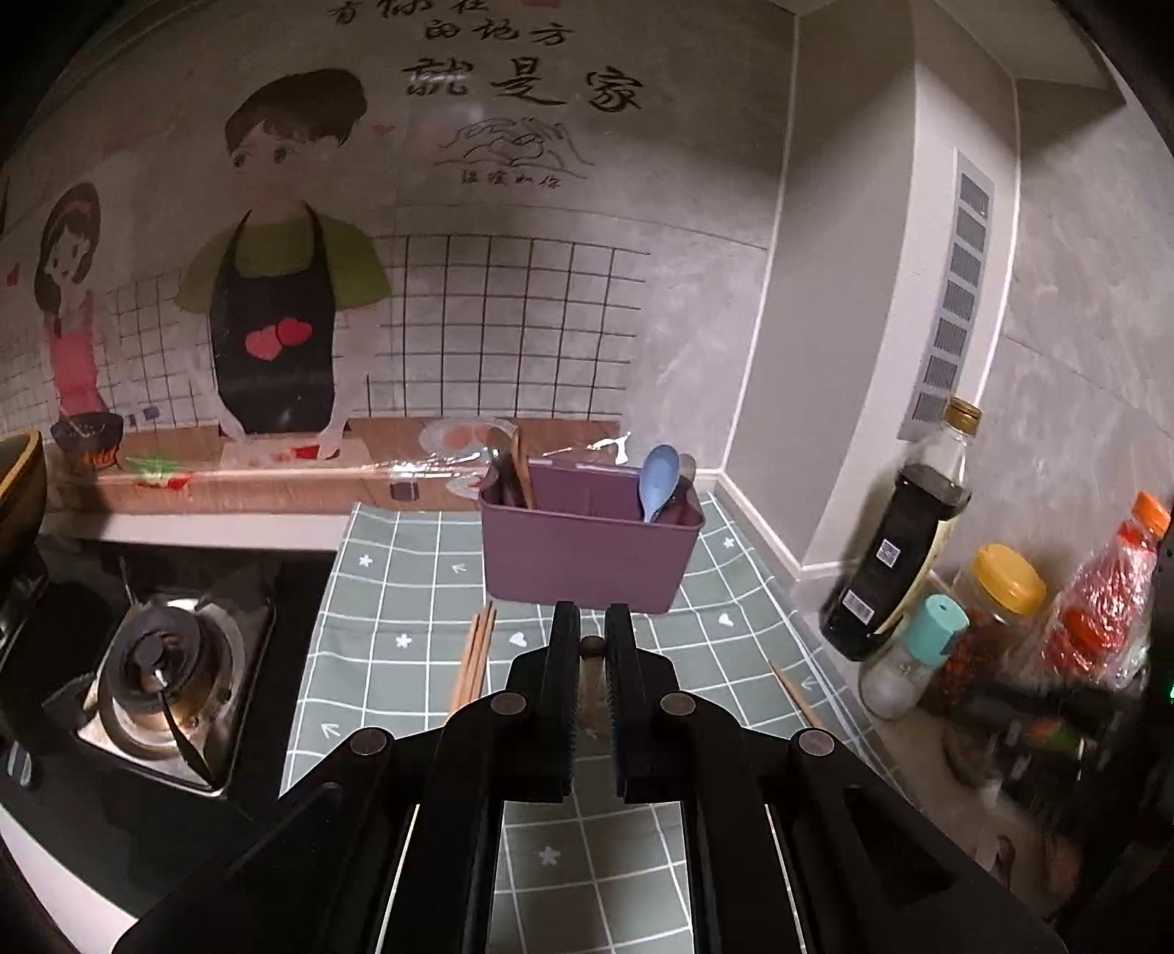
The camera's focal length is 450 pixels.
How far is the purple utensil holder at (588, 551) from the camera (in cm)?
37.9
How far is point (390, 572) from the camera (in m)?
0.414
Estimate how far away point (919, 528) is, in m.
0.303
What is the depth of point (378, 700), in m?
0.295
